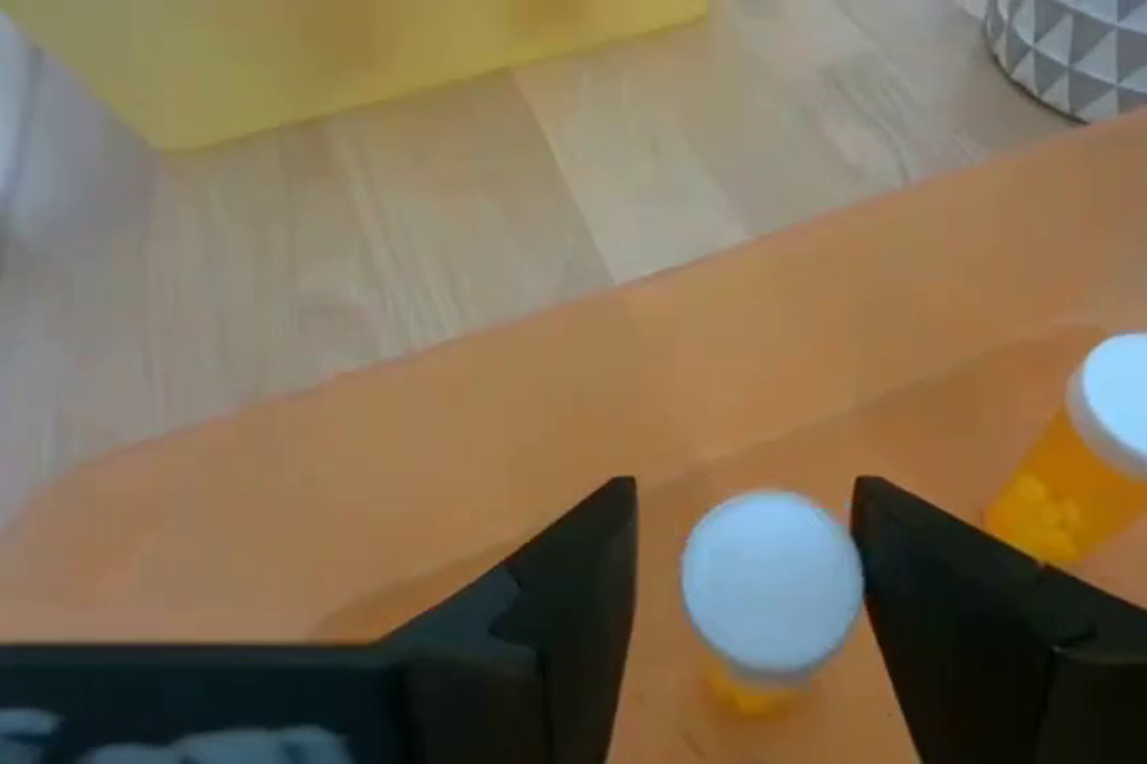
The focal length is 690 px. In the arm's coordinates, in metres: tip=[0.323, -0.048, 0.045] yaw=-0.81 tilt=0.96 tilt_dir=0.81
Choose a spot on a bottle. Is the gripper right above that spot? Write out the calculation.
Bottle: pixel (771, 575)
Where the gripper would land: (744, 501)
Gap right in the image ≈ 0.004 m
Gap up in the image ≈ -0.012 m
Image right, in the arm's axes = (cos(yaw), sin(yaw)) = (cos(-0.81), sin(-0.81)) = (0.689, -0.724)
Image up, in the arm's axes = (-sin(yaw), cos(yaw)) = (0.724, 0.689)
Move = gap right × image right + gap up × image up = 0.004 × (0.689, -0.724) + (-0.012) × (0.724, 0.689) = (-0.006, -0.011) m
Target = tip + move = (0.323, -0.048) + (-0.006, -0.011) = (0.317, -0.059) m
Length of the move = √((-0.006)² + (-0.011)²) = 0.013 m
Lined up (within 0.02 m)? 0.013 < 0.02, so yes
